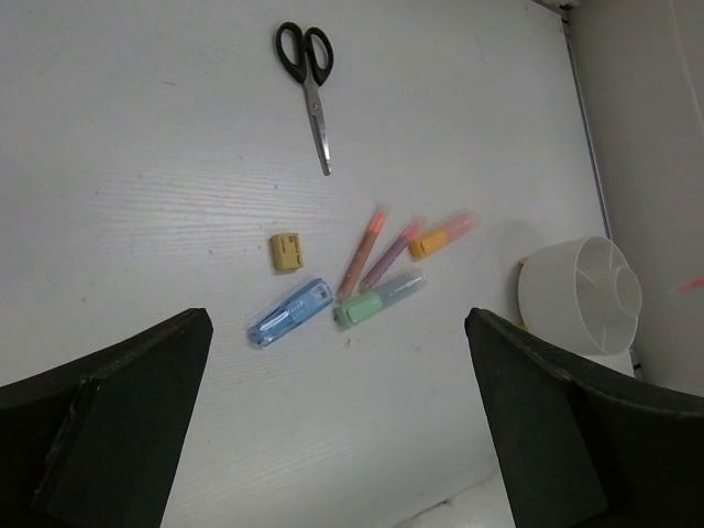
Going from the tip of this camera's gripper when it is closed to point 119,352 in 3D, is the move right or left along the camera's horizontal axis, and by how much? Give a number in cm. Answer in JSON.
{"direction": "left", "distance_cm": 5.0}

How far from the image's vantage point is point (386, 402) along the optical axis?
0.429 m

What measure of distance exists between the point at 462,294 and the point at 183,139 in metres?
0.343

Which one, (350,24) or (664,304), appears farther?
(664,304)

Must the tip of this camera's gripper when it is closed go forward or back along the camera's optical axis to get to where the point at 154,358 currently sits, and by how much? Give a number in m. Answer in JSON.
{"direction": "back", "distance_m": 0.040}

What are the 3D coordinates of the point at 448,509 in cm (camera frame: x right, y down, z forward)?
(9.8, 25.2, 44.9)

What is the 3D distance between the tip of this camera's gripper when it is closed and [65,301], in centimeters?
24.3

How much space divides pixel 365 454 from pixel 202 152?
312 millimetres

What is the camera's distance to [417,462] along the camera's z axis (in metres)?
0.438

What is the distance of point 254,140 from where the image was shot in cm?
39.6

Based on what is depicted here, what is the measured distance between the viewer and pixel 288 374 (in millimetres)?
377

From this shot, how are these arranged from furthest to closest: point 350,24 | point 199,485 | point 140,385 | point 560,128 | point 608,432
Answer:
point 560,128
point 350,24
point 199,485
point 140,385
point 608,432

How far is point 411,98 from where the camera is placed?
522 mm

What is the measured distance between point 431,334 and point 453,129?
27.0 cm

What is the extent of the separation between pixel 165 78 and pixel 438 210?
0.315m

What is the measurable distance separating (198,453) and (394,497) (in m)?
0.199

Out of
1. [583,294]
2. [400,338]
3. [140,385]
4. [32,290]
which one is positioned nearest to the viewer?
[140,385]

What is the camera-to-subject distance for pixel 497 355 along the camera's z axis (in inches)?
4.79

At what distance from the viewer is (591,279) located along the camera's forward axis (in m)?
0.514

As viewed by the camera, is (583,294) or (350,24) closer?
(350,24)

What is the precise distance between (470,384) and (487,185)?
0.859 feet

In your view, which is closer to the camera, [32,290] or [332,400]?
[32,290]

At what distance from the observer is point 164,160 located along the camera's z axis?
0.348 m

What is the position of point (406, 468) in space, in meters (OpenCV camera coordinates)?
(0.051, 0.198, 0.430)

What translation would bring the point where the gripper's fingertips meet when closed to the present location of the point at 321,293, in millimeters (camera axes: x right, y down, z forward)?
(-25, 5, 244)

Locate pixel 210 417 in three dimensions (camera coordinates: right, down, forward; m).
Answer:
(-0.113, 0.115, 0.335)

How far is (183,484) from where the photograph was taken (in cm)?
31.7
